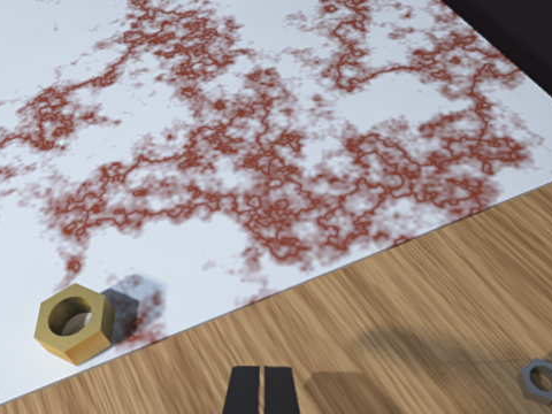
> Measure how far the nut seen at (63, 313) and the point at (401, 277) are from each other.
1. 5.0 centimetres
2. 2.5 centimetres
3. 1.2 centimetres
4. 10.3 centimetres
4
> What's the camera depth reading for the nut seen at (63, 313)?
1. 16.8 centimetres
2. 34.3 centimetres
1
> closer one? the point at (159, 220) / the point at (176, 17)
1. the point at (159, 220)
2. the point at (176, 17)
1
